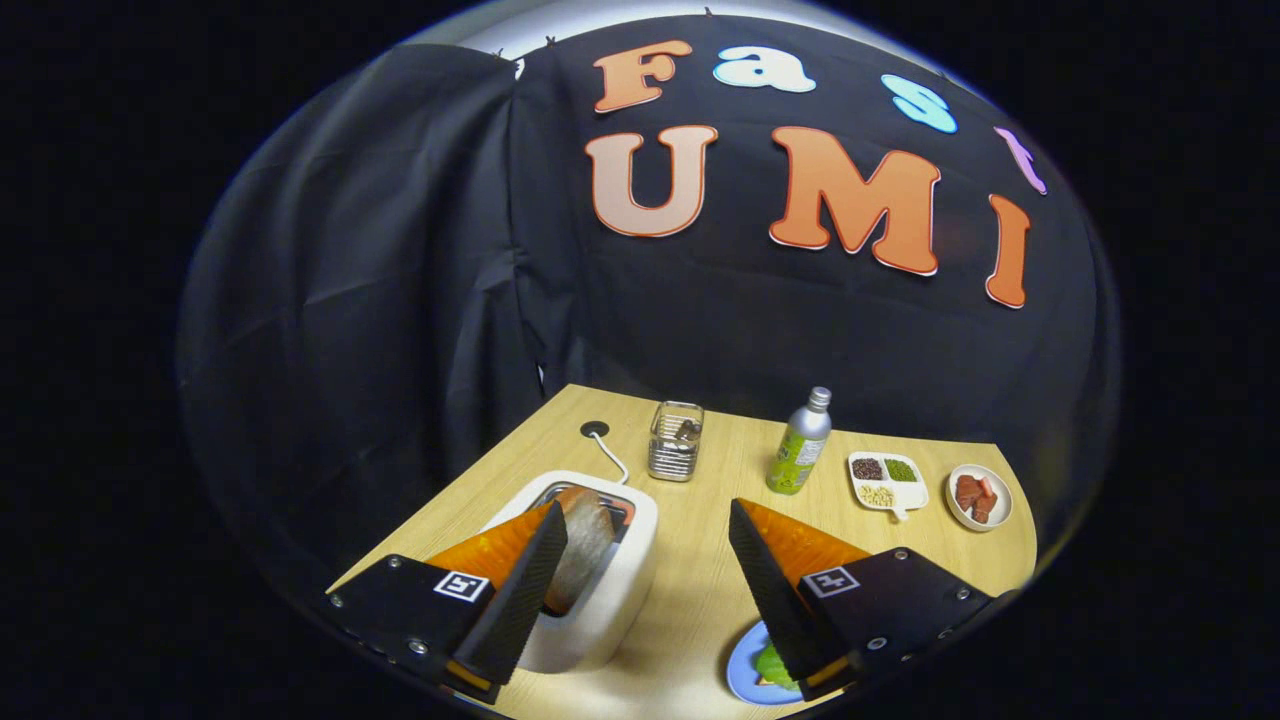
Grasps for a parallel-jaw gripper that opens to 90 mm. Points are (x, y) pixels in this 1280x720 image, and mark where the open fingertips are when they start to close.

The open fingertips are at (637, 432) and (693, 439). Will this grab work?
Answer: Yes

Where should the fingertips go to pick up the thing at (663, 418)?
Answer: [[646, 432], [703, 447]]

